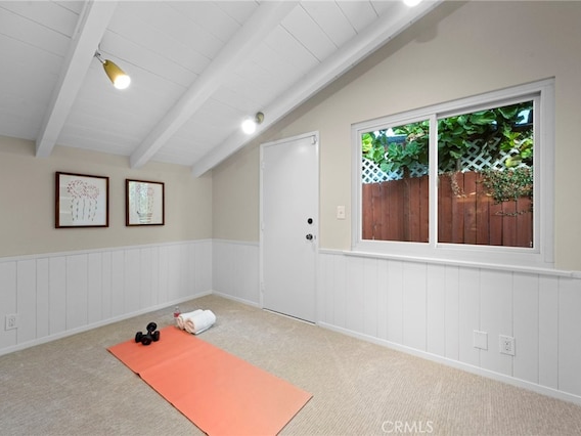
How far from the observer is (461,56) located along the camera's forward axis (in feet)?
7.41

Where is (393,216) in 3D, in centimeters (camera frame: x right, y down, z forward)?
(92, -1, 268)

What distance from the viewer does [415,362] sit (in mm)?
2327

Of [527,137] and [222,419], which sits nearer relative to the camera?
[222,419]

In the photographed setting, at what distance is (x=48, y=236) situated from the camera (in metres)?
2.54

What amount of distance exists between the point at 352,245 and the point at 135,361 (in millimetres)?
2073

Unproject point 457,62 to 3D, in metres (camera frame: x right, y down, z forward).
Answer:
(1.26, -1.18, 2.28)

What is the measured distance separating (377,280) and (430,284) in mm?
421

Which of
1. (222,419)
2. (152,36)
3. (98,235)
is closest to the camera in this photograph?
(222,419)

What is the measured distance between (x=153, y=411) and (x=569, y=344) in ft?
8.46

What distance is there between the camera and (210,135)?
3247mm

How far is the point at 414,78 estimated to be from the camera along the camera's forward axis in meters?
2.45

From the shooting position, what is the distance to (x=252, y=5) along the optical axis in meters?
1.95

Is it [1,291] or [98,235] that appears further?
[98,235]

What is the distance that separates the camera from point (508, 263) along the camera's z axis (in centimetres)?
212

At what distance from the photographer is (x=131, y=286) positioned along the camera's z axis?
3.16 metres

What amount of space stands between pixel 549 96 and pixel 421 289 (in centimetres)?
157

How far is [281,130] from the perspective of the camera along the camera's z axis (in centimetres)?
327

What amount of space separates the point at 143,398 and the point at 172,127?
7.11 feet

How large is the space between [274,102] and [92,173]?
1975 mm

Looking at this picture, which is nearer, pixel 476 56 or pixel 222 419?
pixel 222 419

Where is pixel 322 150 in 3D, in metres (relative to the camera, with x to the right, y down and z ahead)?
(0.32, -0.68, 2.96)

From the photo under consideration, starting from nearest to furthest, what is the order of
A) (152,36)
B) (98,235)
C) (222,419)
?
(222,419), (152,36), (98,235)
